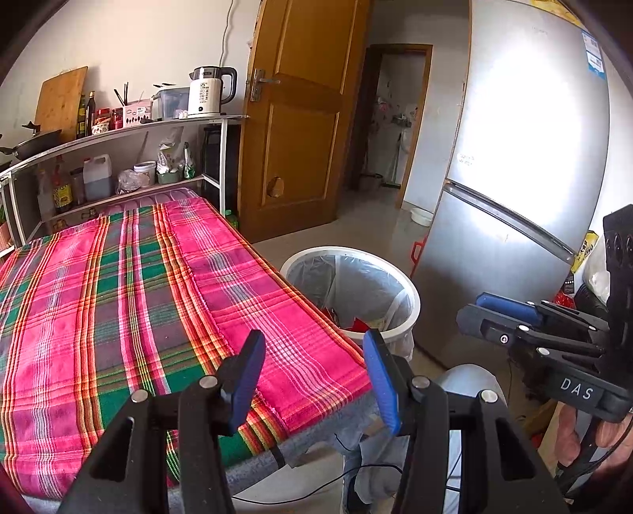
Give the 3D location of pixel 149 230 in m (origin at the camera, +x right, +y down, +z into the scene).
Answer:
(-0.302, -0.077, 0.374)

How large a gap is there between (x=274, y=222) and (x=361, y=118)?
206.4cm

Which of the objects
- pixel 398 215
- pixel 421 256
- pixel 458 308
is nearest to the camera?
pixel 458 308

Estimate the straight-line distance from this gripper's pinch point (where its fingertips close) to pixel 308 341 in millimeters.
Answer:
112

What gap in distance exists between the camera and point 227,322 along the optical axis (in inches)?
9.36

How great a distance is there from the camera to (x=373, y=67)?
83.48 inches

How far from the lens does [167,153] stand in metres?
0.925

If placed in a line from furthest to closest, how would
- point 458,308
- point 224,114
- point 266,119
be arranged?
point 266,119
point 224,114
point 458,308

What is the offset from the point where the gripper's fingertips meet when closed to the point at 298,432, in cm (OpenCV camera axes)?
(-1.1, 8.7, 2.5)

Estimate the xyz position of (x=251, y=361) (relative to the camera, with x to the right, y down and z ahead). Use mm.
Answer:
(-25, 36, 92)

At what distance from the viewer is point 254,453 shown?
0.133 metres

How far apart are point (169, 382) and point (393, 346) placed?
0.291 metres

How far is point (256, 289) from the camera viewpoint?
291 mm

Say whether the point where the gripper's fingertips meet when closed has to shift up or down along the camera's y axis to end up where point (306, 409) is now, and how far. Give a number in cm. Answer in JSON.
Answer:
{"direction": "down", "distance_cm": 7.1}

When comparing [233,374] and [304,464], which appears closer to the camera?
[233,374]

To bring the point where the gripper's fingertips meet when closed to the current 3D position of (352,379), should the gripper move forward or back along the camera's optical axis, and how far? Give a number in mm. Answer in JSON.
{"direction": "forward", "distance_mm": 71}

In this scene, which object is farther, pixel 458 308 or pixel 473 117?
pixel 458 308

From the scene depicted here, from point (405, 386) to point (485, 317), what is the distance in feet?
0.284

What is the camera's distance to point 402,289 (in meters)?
0.435

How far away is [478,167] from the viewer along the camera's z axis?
53.1 cm

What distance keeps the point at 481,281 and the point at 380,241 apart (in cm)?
110.4

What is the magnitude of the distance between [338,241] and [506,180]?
1.168 meters

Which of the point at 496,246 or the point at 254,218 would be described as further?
the point at 254,218

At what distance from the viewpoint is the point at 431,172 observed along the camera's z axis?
2.121 m

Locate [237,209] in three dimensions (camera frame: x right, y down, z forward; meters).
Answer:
(-0.398, -0.330, 1.222)

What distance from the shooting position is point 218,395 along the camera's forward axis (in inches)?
2.76

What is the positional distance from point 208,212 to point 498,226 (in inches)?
29.28
